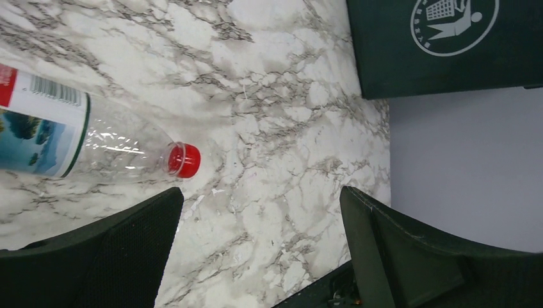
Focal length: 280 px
> How wide must the gripper open to fit around the red cap? Use cm. Round it. Answer in a sentence.
Width-wise, the red cap comes in at 3 centimeters.
> The red cap near x=186, y=166 is how far from the bottle near x=74, y=137? Use cm. Round it. Answer in a sentence.
Between the bottle near x=74, y=137 and the red cap near x=186, y=166, the distance is 9 centimeters.
> Tell which is farther away: the red cap or the bottle. Answer in a sentence.
Depth comparison of the red cap and the bottle: the farther is the red cap.
